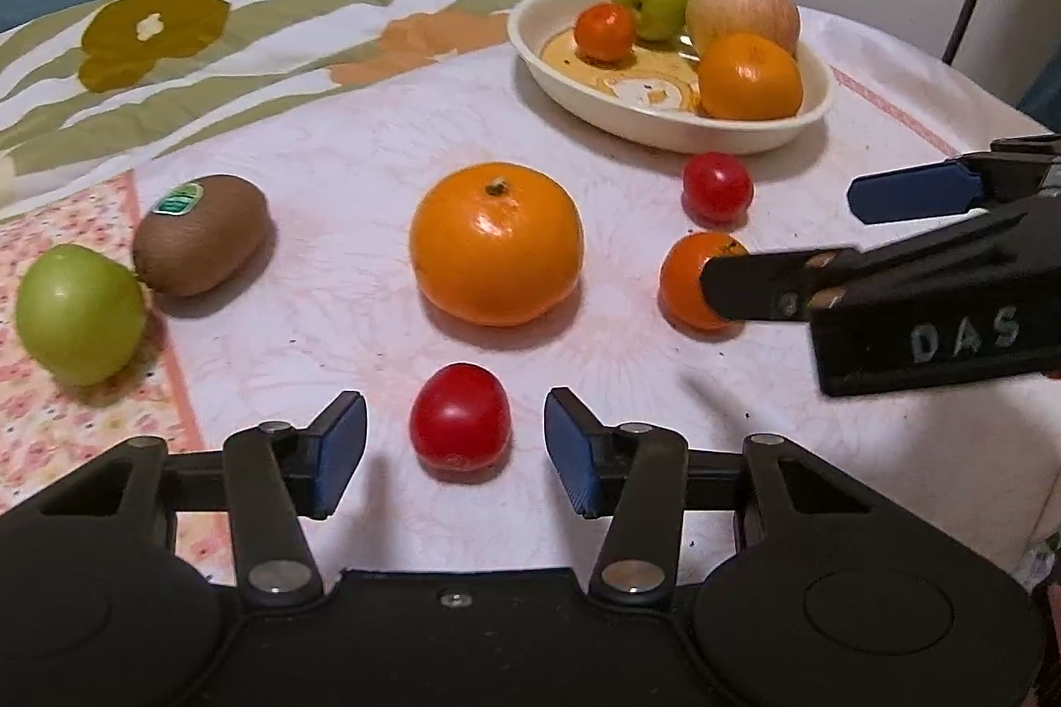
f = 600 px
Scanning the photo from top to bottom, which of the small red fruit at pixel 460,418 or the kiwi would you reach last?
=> the small red fruit
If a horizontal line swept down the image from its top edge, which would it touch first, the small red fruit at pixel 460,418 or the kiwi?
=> the kiwi
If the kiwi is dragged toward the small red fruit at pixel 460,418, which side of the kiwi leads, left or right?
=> right
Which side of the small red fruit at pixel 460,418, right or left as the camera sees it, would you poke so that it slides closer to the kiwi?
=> right
